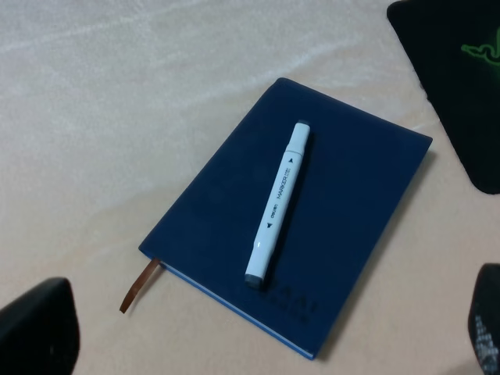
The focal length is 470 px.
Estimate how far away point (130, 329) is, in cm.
33.3
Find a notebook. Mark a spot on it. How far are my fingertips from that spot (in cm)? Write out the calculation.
Where the fingertips would meet: at (267, 305), depth ≈ 12.4 cm
Notebook: at (344, 203), depth ≈ 37.5 cm
Forward = object depth - fingertip depth = 37.5 - 12.4 = 25.1 cm
Right of the fingertips ≈ 6.8 cm
Down from the fingertips ≈ -2.0 cm
Total distance = √(forward² + right² + down²) = √(25.1² + 6.8² + (-2.0)²) = 26.1 cm
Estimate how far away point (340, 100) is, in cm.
44.2
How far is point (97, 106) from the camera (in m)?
0.440
